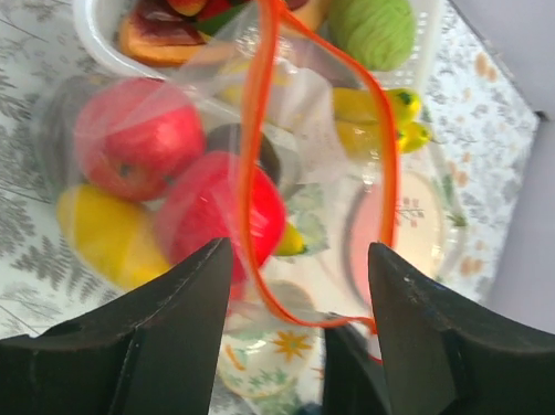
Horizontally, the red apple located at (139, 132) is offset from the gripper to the left.
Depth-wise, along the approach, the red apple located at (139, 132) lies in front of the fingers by 10.6 cm.
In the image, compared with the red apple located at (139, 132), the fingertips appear lower.
